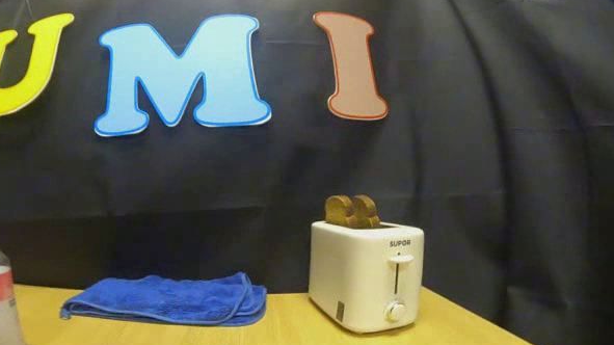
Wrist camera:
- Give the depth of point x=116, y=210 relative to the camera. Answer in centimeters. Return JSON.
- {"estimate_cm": 55.7}
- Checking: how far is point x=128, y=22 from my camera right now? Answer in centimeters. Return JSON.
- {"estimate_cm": 62.6}
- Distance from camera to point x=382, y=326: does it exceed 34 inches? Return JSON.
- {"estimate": false}
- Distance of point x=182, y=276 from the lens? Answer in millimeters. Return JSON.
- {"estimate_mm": 584}
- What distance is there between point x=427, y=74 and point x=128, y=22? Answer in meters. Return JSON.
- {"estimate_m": 0.722}
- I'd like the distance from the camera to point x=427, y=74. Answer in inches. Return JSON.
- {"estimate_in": 30.2}
